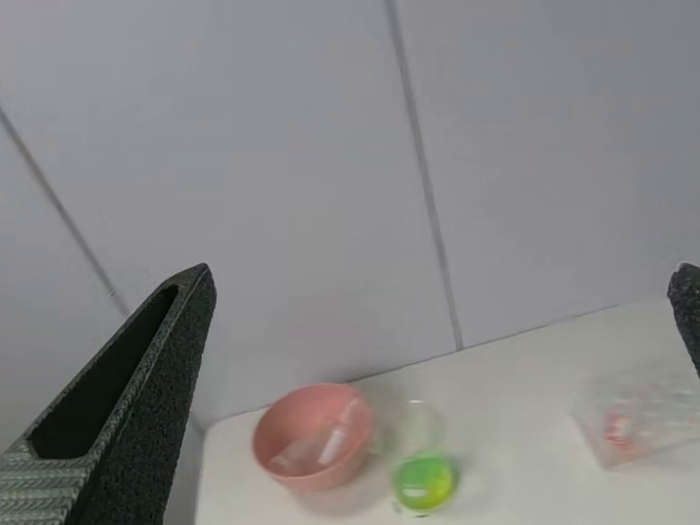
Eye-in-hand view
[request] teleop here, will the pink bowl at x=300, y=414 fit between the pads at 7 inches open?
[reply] Yep.
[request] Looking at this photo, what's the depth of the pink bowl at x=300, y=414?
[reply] About 756 millimetres.
